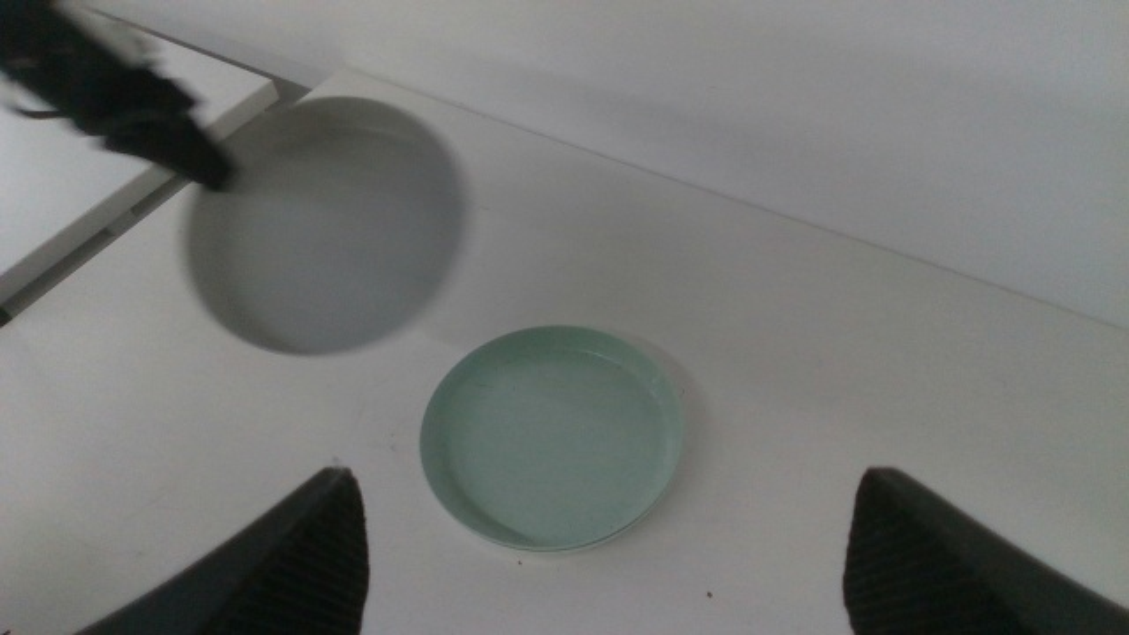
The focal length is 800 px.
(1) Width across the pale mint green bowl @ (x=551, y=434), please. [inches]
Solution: Measured across, the pale mint green bowl @ (x=551, y=434) comes to 7.3 in.
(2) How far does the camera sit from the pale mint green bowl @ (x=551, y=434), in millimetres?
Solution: The distance between the lens and the pale mint green bowl @ (x=551, y=434) is 577 mm.
